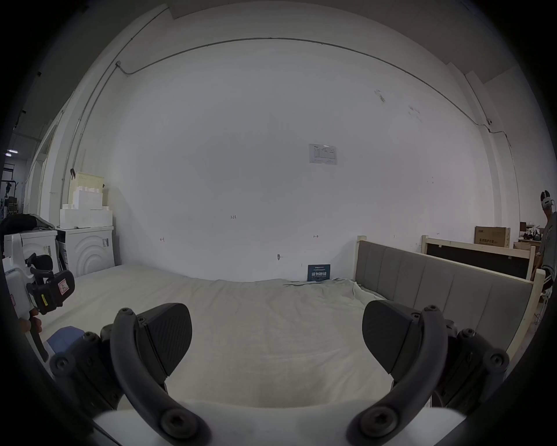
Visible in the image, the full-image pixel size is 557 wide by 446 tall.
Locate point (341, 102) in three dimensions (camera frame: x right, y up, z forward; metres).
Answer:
(0.569, 1.111, 1.172)

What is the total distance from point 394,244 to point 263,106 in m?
1.630

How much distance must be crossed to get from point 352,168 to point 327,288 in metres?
0.926

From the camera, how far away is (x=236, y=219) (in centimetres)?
117.1

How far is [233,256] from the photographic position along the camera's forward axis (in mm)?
1172

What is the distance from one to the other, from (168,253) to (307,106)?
5.618 ft

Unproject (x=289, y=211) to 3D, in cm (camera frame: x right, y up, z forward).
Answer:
(8.0, 8.9, 118.2)

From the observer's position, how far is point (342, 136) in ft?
3.874

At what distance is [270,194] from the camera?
117.6cm

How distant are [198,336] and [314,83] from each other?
1.978 meters

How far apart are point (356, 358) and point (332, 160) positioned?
1.240 m

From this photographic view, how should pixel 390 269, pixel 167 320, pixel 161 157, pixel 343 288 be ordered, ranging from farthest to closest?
pixel 161 157, pixel 343 288, pixel 390 269, pixel 167 320

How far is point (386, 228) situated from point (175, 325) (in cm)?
149.3

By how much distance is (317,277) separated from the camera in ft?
3.914

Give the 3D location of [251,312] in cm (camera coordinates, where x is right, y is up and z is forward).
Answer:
(-13.0, -41.6, 69.6)

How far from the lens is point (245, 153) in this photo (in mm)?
1163

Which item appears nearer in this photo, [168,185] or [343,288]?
[343,288]

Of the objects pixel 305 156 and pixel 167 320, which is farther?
pixel 305 156

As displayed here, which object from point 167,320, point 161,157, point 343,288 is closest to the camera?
point 167,320

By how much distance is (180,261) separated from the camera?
1160mm

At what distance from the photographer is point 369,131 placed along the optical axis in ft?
3.889

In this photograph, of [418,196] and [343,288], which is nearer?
[343,288]

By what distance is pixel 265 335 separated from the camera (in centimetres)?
53.1
